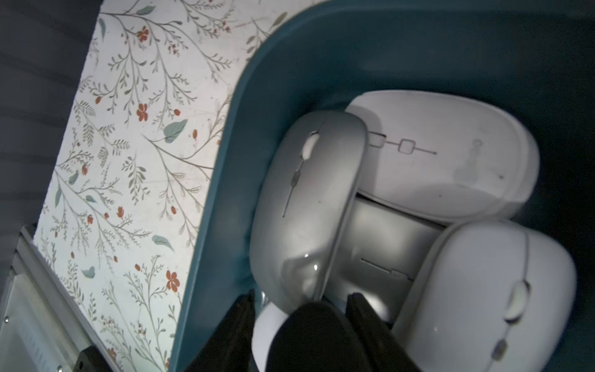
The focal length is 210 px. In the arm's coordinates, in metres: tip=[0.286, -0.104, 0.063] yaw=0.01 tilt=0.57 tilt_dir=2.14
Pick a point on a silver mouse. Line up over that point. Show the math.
Silver mouse: at (306, 197)
Going straight down, the gripper lands at: (303, 294)
Offset right in the picture ≈ 0.002 m
Offset up in the picture ≈ 0.045 m
Picture right, in the arm's axes = (cos(yaw), sin(yaw)) = (cos(0.01), sin(0.01)) = (1.000, 0.010)
Picture up, in the arm's axes = (-sin(yaw), cos(yaw)) = (-0.010, 1.000)
Move = offset right × picture right + offset up × picture up = 0.002 × (1.000, 0.010) + 0.045 × (-0.010, 1.000) = (0.002, 0.045) m
Goal = tip + move = (0.286, -0.104) + (0.002, 0.045) = (0.288, -0.059) m
Distance to move = √(0.002² + 0.045²) = 0.045 m
Lined up before the move (within 0.02 m)? 0.045 ≥ 0.02, so no
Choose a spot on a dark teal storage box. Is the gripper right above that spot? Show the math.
Dark teal storage box: at (511, 56)
Going straight down, the gripper lands at: (303, 294)
Offset right in the picture ≈ 0.082 m
Offset up in the picture ≈ 0.094 m
Picture right, in the arm's axes = (cos(yaw), sin(yaw)) = (cos(0.01), sin(0.01)) = (1.000, 0.010)
Picture up, in the arm's axes = (-sin(yaw), cos(yaw)) = (-0.010, 1.000)
Move = offset right × picture right + offset up × picture up = 0.082 × (1.000, 0.010) + 0.094 × (-0.010, 1.000) = (0.081, 0.095) m
Goal = tip + move = (0.286, -0.104) + (0.081, 0.095) = (0.367, -0.009) m
Distance to move = √(0.081² + 0.095²) = 0.125 m
Lined up (within 0.02 m)? 0.125 ≥ 0.02, so no
